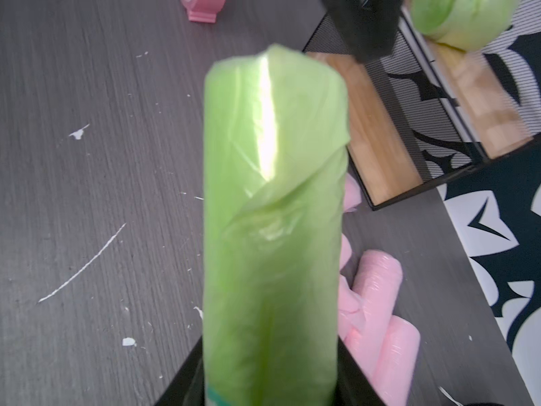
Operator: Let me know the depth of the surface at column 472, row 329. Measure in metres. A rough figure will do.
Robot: 0.39 metres
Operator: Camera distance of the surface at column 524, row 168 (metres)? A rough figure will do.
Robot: 0.40 metres
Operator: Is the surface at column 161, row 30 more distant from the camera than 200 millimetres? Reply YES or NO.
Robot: YES
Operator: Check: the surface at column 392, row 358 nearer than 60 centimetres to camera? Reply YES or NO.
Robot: YES
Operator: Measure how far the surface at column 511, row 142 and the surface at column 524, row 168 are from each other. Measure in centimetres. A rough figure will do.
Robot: 22 centimetres
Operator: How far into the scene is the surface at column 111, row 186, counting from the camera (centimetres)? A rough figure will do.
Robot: 23 centimetres
